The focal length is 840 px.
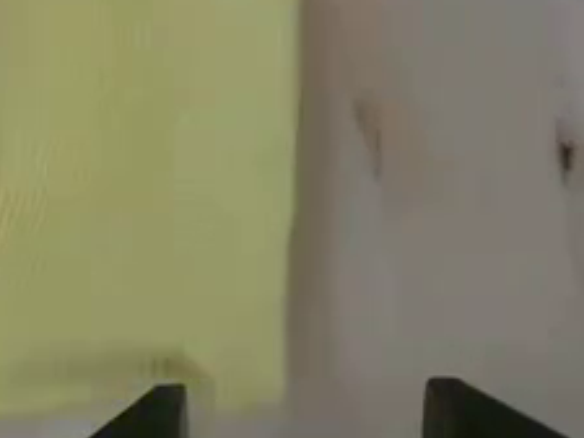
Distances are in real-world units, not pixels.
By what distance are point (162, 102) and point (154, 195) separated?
0.058 feet

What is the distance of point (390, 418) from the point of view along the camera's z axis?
0.140 meters

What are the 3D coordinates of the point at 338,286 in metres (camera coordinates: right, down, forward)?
(0.008, 0.012, 0.146)

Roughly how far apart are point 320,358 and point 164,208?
3.9 cm

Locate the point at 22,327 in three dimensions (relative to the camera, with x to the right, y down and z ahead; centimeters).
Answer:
(-4.9, 2.0, 14.8)

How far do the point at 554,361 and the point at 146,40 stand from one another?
9.2 centimetres

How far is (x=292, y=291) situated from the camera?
0.147 meters

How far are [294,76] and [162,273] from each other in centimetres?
4.3

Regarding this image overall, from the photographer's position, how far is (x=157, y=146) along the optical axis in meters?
0.154

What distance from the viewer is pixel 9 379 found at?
0.479 feet

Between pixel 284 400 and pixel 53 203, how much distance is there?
0.056 metres

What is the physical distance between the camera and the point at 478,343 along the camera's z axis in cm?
14.1

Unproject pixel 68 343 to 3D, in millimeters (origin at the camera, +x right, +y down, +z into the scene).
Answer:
(-40, 22, 147)

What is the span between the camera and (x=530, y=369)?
139mm

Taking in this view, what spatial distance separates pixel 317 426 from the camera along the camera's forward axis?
5.55 inches

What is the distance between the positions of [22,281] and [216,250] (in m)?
0.036

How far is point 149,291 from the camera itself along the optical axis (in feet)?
0.489

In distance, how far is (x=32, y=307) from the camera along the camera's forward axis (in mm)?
149
